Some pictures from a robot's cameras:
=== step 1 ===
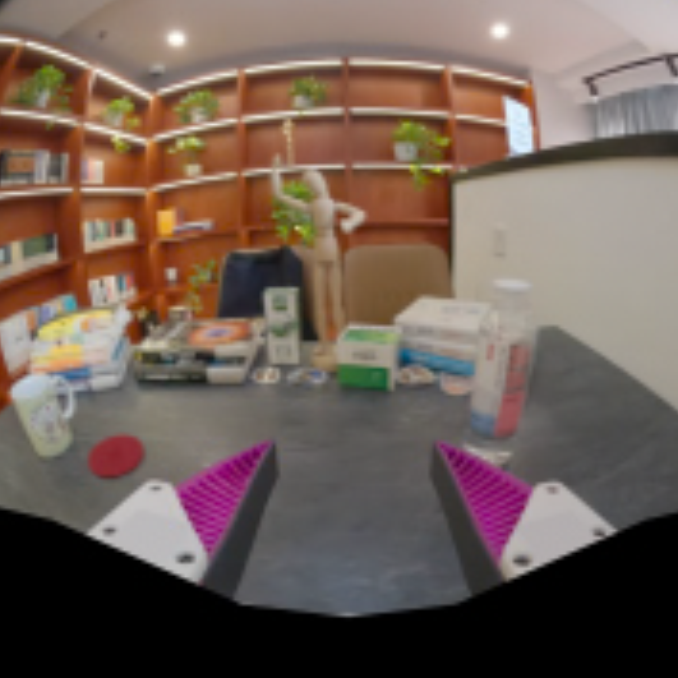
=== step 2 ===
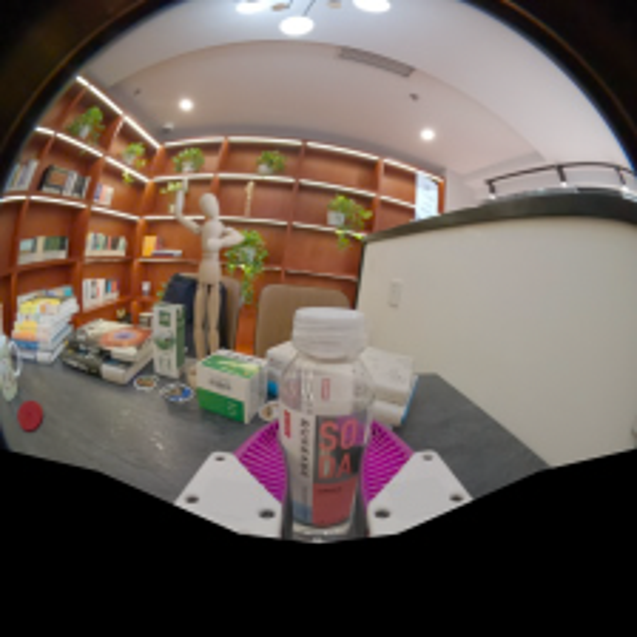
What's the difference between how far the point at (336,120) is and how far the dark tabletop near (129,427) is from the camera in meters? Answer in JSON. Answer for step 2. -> {"value_m": 1.46}
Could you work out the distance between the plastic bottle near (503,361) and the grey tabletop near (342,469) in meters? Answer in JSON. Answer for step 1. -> {"value_m": 0.19}
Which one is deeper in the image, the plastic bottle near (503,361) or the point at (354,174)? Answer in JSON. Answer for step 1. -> {"value": "point at (354,174)"}
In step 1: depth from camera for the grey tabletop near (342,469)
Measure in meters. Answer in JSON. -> {"value_m": 0.34}
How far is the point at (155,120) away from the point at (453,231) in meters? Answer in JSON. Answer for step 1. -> {"value_m": 2.42}
